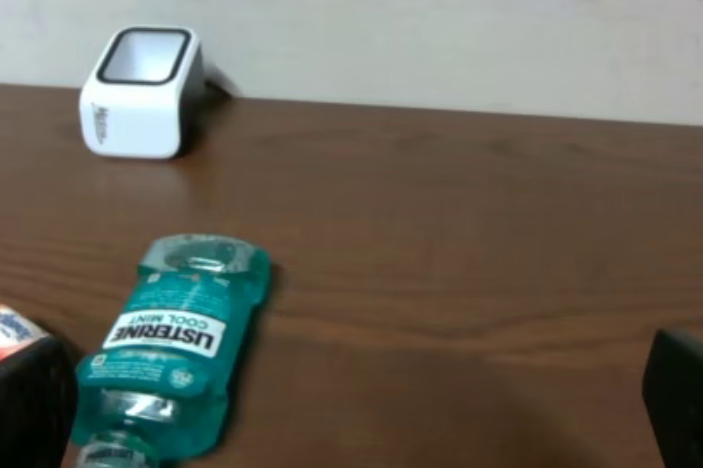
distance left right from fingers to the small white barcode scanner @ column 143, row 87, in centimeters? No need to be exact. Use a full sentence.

The left/right displacement of the small white barcode scanner @ column 143, row 87 relative to the tool tip is 18 cm left.

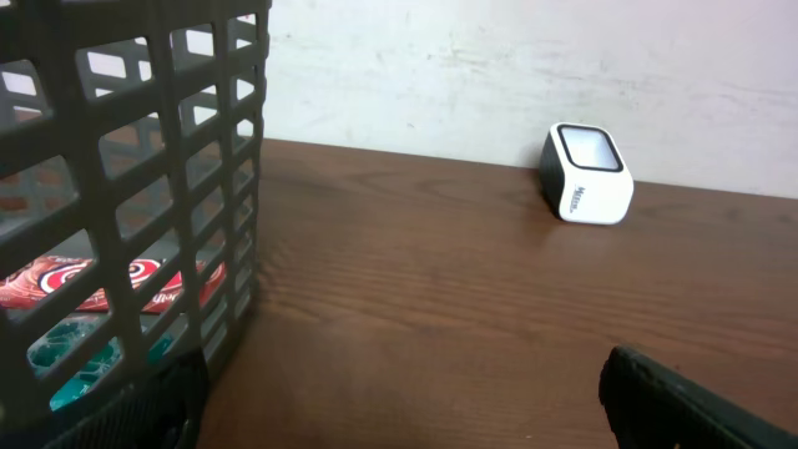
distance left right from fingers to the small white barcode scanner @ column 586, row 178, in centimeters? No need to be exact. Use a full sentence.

The left/right displacement of the small white barcode scanner @ column 586, row 178 relative to the tool tip is 21 cm right.

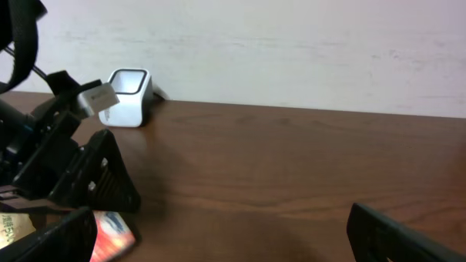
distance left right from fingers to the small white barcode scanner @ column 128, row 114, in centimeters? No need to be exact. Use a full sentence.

The left/right displacement of the small white barcode scanner @ column 128, row 114 relative to the tool tip is 17 cm left.

